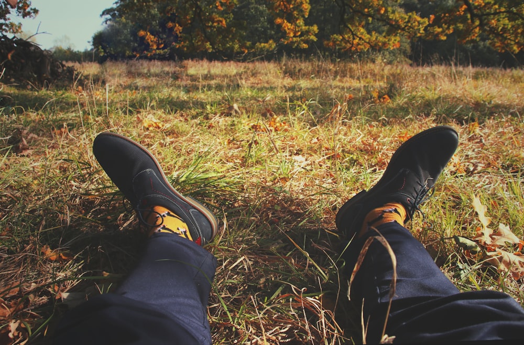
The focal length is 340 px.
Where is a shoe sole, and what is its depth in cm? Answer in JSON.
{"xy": [174, 191], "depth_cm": 64.1}
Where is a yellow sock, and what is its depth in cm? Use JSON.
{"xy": [384, 216], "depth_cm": 59.4}
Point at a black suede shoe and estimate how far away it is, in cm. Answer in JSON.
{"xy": [150, 184], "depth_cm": 64.4}
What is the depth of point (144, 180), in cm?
64.9
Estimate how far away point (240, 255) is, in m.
0.58
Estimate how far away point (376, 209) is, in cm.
61.6
